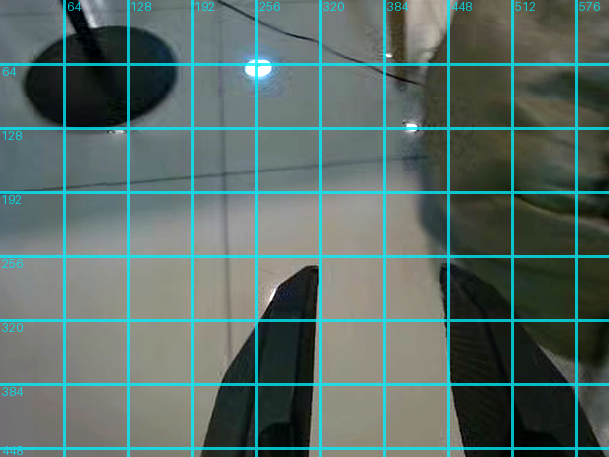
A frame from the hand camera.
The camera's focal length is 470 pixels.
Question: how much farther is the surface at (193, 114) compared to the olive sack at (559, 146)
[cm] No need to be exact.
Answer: 56

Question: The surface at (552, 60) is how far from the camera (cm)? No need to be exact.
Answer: 53

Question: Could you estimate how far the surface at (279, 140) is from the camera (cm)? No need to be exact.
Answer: 102

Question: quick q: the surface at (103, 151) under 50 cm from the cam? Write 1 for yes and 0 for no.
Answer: 0

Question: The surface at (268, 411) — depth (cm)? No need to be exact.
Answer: 7

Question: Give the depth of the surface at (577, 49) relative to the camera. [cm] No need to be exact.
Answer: 52

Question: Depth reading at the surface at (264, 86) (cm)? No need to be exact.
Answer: 112

